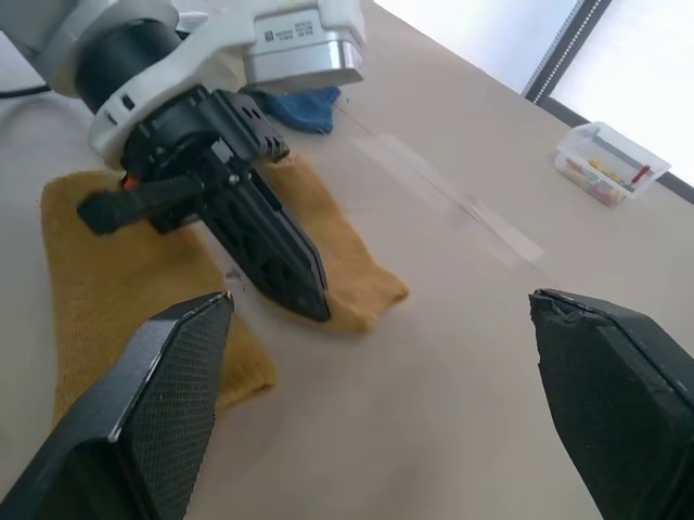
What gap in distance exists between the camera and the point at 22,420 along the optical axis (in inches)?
6.02

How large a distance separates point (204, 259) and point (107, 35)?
0.101 m

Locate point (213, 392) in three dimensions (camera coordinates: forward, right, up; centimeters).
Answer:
(8.7, -2.6, -2.7)

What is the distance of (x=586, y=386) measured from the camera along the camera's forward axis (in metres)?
0.075

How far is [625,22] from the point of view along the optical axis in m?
0.692

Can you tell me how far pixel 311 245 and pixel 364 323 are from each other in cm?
6.0

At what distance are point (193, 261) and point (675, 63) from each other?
2.667 feet

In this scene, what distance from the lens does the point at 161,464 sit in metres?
0.063

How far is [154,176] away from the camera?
0.565 ft

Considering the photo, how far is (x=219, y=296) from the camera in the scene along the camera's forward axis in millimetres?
97

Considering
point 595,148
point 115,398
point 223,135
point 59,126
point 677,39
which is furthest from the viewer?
point 677,39

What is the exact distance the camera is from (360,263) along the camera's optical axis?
0.260m

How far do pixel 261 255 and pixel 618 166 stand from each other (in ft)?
1.629

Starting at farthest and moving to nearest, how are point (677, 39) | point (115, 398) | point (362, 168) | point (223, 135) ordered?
point (677, 39) → point (362, 168) → point (223, 135) → point (115, 398)

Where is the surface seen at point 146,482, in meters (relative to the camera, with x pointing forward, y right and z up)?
(0.059, -0.027, -0.031)

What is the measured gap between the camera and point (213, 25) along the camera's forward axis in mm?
160

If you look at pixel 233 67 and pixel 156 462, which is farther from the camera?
pixel 233 67

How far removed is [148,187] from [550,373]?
0.131 metres

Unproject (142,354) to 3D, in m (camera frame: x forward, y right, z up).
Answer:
(0.067, -0.031, -0.015)

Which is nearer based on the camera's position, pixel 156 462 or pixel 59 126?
pixel 156 462

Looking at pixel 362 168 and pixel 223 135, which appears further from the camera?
pixel 362 168

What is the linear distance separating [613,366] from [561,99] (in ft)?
2.782

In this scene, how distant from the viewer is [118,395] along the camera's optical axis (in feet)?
0.197
